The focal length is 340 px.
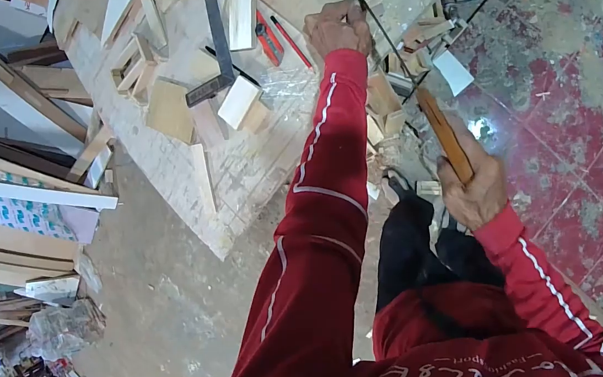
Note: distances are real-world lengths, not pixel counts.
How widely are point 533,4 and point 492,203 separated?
1030mm

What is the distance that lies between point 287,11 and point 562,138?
1.00m

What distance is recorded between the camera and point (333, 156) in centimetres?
38.5

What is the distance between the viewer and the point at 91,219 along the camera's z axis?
77.38 inches

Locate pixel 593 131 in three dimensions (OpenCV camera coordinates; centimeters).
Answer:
(101.1, -18.6, 85.5)

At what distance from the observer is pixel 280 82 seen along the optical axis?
586 mm

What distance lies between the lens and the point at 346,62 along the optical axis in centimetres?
41.3

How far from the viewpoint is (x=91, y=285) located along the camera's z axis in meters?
2.13

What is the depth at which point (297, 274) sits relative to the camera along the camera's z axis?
11.49 inches

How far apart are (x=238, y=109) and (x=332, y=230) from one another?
0.34 m

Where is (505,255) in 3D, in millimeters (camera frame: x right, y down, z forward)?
(220, 79, 322)

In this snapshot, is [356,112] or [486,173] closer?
[486,173]

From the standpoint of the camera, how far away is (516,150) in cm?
97.7

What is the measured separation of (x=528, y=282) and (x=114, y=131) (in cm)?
90.3

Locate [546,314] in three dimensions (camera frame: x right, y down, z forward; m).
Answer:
(0.268, 0.156, 0.295)

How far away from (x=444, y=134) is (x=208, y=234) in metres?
0.52

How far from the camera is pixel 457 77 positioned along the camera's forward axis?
100.0 cm

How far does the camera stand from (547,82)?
2.910ft

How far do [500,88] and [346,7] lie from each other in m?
0.80
